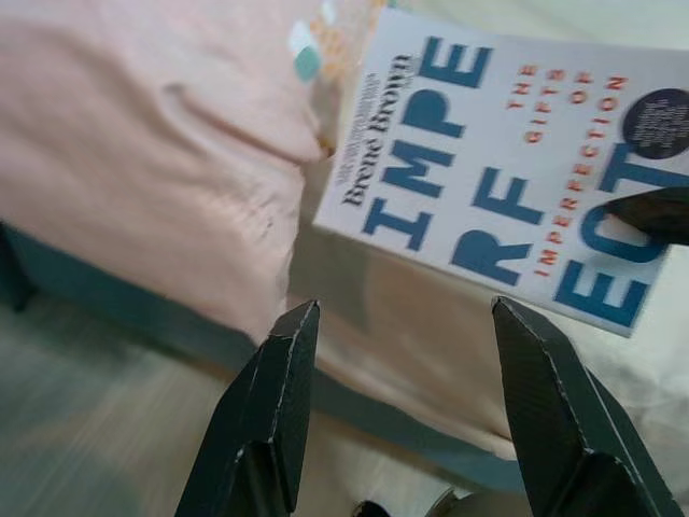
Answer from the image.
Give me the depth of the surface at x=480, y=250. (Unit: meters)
0.266m or so.

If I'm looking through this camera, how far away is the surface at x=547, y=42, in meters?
About 0.256m.

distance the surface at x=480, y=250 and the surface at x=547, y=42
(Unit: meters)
The distance is about 0.128m.

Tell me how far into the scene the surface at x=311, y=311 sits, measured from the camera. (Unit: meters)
Its depth is about 0.110m.

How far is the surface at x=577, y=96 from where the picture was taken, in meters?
Roughly 0.250m.

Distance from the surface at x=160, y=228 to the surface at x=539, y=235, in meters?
Straight line: 0.227m.

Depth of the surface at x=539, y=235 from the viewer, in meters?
It's roughly 0.256m from the lens.

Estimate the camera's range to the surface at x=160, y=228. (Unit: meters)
The depth is 0.270m.

